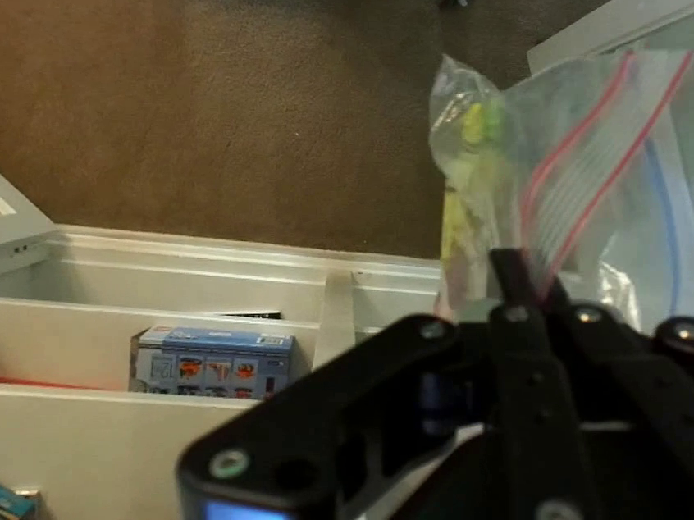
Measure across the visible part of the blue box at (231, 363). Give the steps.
Real size ≈ 19.9 cm
Edge pixels: (131, 357), (288, 367)
Size in the image = √((288 - 131)² + (367 - 357)²) = 157 px
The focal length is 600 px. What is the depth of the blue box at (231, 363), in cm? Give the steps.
Depth = focal length · real size / size in the image = 600 · 19.9 / 157 = 76.1 cm
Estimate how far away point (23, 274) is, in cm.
105.0
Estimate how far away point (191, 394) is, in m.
0.78
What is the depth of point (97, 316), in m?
0.82
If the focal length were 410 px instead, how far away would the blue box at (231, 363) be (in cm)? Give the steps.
Depth = focal length · real size / size in the image = 410 · 19.9 / 157 = 52.0 cm
